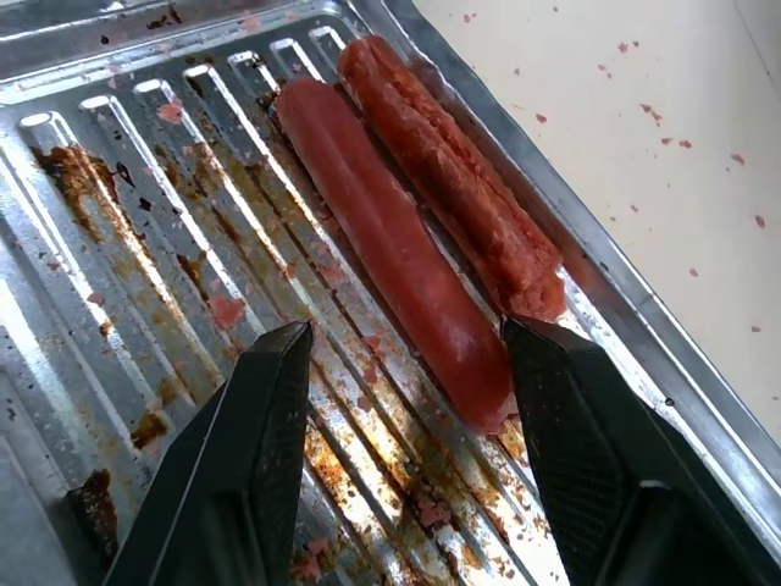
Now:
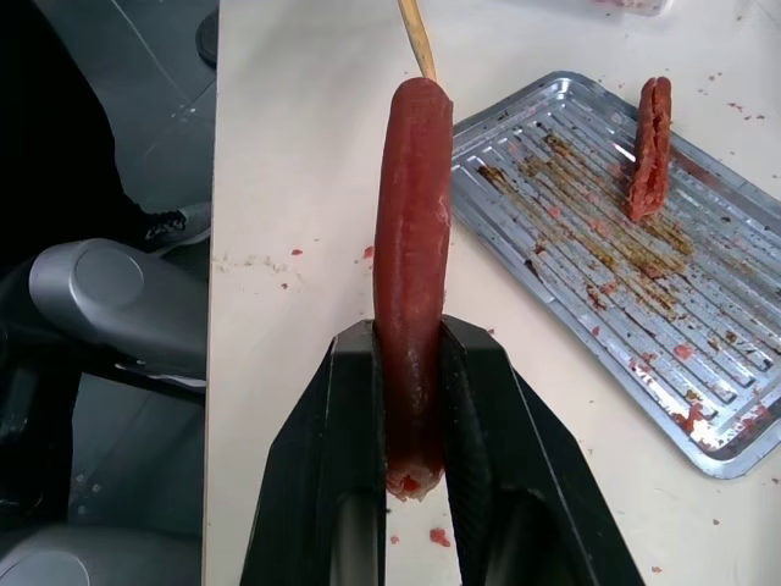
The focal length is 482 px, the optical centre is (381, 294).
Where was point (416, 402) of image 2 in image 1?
moved
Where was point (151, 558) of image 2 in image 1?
out of view
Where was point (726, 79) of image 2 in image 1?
[642, 57]
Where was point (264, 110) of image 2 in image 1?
out of view
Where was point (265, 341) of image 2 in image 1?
out of view
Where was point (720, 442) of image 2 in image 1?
out of view
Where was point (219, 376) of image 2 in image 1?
out of view
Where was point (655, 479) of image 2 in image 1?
out of view
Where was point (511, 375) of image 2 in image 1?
on the gripper
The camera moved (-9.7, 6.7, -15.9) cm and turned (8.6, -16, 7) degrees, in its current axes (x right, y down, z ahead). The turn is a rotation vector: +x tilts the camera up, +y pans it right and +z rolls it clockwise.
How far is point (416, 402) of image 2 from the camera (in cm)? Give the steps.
Match in image 1: it moved, so can't triangulate
Depth: about 8.5 cm
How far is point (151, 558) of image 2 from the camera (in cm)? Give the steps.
Match in image 1: out of view, so can't triangulate
Depth: about 33.4 cm
